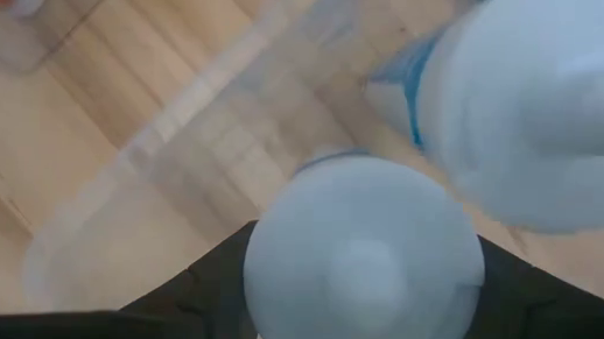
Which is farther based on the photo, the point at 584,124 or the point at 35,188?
the point at 35,188

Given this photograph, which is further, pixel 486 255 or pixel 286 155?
pixel 286 155

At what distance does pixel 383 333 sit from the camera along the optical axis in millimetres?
71

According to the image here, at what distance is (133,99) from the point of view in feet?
0.942

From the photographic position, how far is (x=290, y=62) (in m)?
0.273

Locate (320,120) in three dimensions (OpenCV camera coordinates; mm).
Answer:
(14, -36, 279)

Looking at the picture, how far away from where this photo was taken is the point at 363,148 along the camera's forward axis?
0.916ft

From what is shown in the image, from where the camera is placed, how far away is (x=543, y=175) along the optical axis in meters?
0.069

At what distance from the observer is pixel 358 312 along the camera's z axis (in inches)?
2.74

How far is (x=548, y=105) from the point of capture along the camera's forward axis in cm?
6.3

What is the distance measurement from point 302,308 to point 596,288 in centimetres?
32.1

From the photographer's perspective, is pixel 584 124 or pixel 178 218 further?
pixel 178 218

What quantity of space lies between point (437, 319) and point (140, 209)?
10.98 inches

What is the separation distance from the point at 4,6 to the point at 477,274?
331mm

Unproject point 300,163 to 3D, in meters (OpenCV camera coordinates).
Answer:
(-0.001, -0.004, 0.286)

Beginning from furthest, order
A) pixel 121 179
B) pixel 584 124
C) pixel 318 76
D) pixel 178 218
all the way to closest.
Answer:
1. pixel 178 218
2. pixel 318 76
3. pixel 121 179
4. pixel 584 124

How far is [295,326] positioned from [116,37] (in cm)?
27.6

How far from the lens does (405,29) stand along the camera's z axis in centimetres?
26.2

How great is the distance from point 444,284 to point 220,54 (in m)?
0.245

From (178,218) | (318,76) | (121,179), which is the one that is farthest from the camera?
(178,218)

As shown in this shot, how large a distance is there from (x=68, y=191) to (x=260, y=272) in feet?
0.954

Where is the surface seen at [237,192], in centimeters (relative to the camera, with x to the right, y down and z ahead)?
(-5.0, 1.8, 29.5)

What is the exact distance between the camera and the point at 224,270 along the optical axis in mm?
73
